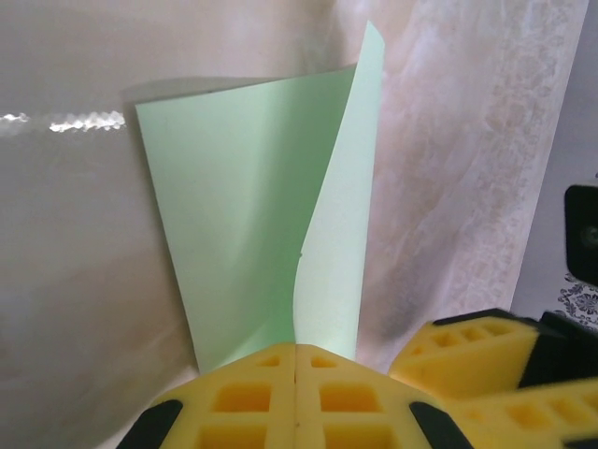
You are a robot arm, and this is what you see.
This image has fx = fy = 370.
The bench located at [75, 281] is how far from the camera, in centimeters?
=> ~6.7 centimeters
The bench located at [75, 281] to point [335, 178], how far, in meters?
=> ~0.073 meters
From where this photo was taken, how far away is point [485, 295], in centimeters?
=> ~32.5 centimeters
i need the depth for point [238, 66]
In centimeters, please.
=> ~8.1 centimeters
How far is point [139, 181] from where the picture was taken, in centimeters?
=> ~7.2 centimeters
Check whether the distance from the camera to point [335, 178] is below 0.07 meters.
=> nope
